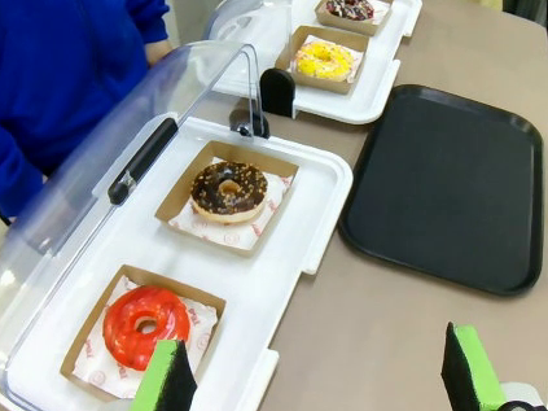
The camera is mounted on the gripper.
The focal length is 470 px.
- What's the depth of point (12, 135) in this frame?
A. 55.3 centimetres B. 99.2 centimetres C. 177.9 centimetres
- A
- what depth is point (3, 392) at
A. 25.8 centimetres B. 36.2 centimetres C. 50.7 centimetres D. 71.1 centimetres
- B
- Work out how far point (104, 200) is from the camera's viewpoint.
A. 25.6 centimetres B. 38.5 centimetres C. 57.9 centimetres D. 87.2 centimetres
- B
